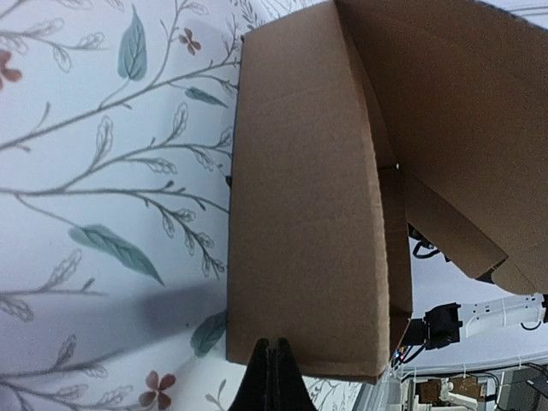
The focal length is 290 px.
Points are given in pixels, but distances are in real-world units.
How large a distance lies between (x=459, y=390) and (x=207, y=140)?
5.006 ft

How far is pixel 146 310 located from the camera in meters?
0.080

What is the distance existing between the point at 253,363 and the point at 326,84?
11.0 centimetres

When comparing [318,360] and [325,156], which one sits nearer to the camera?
[318,360]

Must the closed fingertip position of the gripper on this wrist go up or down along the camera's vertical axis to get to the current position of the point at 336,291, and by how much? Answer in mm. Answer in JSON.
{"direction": "up", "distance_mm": 23}

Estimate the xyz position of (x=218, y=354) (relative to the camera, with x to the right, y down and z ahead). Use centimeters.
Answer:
(-2.1, 6.1, 10.3)

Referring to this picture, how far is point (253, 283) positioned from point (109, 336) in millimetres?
58

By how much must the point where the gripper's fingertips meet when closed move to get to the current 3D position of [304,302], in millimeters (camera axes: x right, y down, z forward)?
(11, -18, 4)

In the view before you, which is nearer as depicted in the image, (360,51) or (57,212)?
(57,212)

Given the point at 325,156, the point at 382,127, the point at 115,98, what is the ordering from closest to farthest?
the point at 115,98
the point at 325,156
the point at 382,127

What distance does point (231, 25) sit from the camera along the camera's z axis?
0.503 feet

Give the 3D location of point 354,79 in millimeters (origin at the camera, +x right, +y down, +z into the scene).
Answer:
(35, -51, 112)

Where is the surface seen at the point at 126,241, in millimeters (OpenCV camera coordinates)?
(-43, 12, 79)

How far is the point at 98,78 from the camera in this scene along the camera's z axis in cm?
7.5

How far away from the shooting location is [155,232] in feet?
0.294

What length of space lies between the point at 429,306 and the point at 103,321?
86.3 centimetres

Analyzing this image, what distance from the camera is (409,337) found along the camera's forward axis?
527mm

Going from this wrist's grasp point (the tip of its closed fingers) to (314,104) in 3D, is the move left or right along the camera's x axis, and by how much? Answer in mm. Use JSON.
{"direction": "right", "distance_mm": 18}

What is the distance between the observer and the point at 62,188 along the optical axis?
6.3cm

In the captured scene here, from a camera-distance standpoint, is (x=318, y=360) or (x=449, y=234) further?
(x=449, y=234)

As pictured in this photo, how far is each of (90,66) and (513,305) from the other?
27.20 inches

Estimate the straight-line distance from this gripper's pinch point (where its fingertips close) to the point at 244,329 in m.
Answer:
0.017

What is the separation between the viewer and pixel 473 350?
0.646 m

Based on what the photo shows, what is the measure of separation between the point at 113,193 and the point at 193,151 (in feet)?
0.135

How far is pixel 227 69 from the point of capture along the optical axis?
0.467 ft

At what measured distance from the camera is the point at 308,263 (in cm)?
10.0

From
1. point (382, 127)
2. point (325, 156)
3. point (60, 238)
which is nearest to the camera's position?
point (60, 238)
